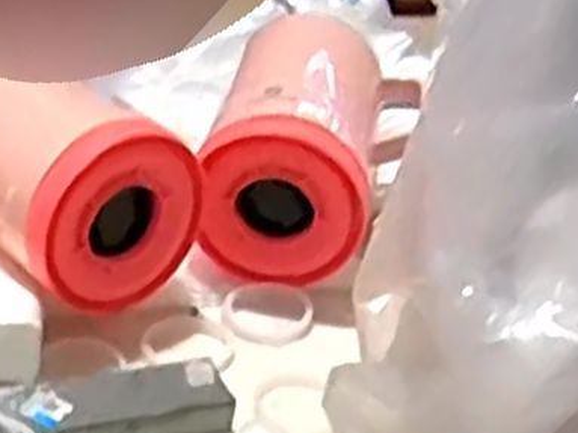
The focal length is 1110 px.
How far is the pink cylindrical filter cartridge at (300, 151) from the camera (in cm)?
91.6
